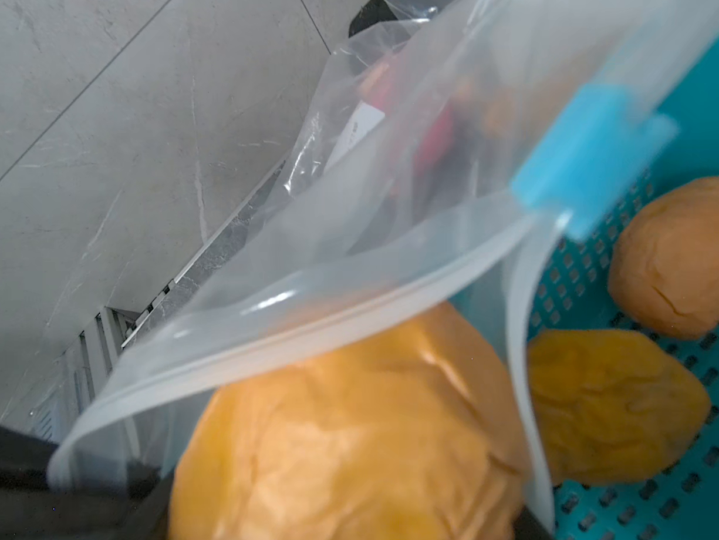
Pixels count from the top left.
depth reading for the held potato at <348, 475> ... 61 mm
